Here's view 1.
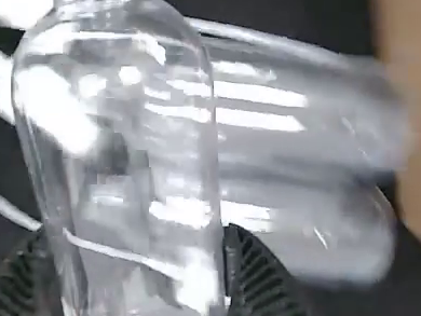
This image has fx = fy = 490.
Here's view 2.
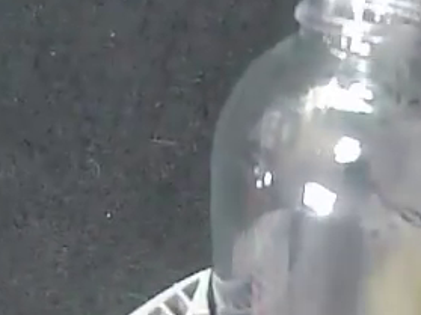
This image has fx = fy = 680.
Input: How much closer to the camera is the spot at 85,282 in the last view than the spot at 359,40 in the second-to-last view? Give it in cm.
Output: 2.8 cm
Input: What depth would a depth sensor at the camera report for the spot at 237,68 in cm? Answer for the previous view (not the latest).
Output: about 16.8 cm
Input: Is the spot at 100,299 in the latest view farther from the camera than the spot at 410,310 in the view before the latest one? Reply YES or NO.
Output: NO
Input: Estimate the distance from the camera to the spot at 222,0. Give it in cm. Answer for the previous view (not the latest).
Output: about 18.6 cm
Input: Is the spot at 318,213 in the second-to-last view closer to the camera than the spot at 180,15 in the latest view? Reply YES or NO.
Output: NO
